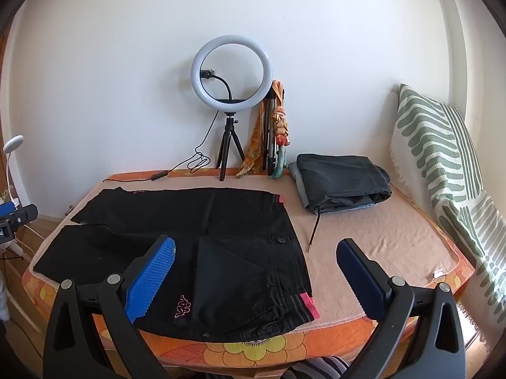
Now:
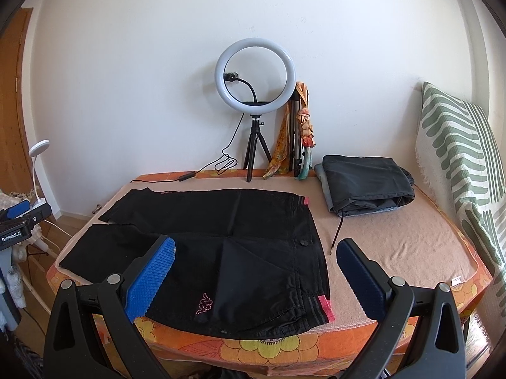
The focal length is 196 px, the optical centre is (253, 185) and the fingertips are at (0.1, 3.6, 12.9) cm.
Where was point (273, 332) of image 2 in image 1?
[257, 333]
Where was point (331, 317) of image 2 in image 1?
[316, 315]
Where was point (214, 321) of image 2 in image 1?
[195, 324]
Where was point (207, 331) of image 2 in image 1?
[188, 334]
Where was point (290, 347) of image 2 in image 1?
[276, 347]
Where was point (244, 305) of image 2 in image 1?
[224, 306]
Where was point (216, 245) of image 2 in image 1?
[191, 244]
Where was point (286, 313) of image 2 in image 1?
[269, 312]
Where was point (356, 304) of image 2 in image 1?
[340, 300]
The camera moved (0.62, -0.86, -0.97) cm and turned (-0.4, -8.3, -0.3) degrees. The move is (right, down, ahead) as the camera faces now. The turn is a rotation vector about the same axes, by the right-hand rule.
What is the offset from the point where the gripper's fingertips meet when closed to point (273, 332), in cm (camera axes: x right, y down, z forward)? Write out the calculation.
Same point in image 1: (257, 333)
Lens distortion: too large to triangulate
Depth ≈ 21.2 cm
Right of the camera ≈ 2.7 cm
Down from the camera ≈ 20.3 cm
From the fingertips = (right, down, depth) − fingertips = (2.7, 20.3, 21.2) − (0.1, 3.6, 12.9) = (2.6, 16.7, 8.3) cm
Would closing now pinch that exact spot? no
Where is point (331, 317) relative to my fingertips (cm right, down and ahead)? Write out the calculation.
Same point in image 1: (316, 315)
Lens distortion: too large to triangulate
Depth ≈ 21.5 cm
Right of the camera ≈ 11.1 cm
Down from the camera ≈ 18.9 cm
From the fingertips = (right, down, depth) − fingertips = (11.1, 18.9, 21.5) − (0.1, 3.6, 12.9) = (11.0, 15.3, 8.6) cm
Would closing now pinch that exact spot? no
